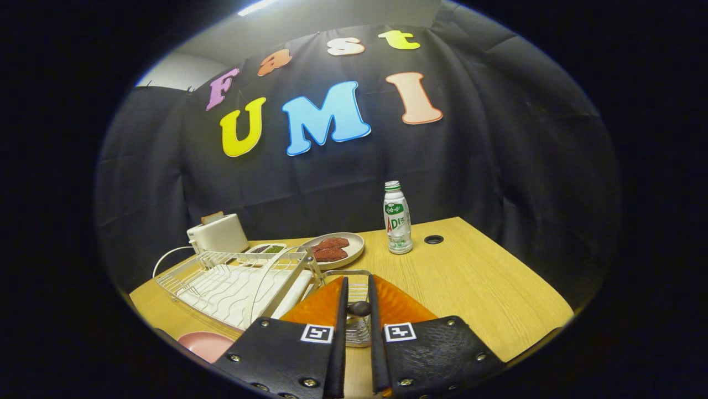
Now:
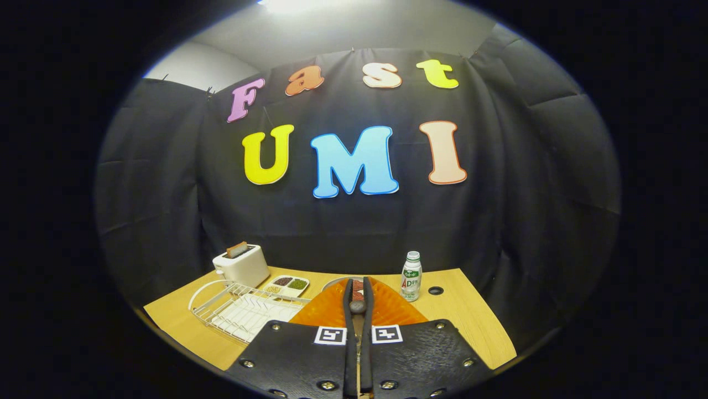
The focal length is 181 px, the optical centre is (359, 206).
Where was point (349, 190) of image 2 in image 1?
[321, 141]
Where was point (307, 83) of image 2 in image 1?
[277, 63]
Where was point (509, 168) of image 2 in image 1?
[488, 109]
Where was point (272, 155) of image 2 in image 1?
[247, 127]
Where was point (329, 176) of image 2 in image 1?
[301, 132]
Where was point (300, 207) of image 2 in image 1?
[275, 170]
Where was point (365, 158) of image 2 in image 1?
[334, 110]
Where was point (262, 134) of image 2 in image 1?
[237, 111]
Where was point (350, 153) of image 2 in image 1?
[319, 108]
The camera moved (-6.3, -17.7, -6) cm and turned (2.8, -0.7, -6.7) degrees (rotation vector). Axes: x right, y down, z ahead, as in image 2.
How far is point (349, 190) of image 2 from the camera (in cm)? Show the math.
In image 1: (321, 141)
Lens distortion: too large to triangulate
Depth by eye ≈ 68.3 cm
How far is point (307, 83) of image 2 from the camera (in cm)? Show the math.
In image 1: (277, 63)
Lens distortion: too large to triangulate
Depth by eye ≈ 67.9 cm
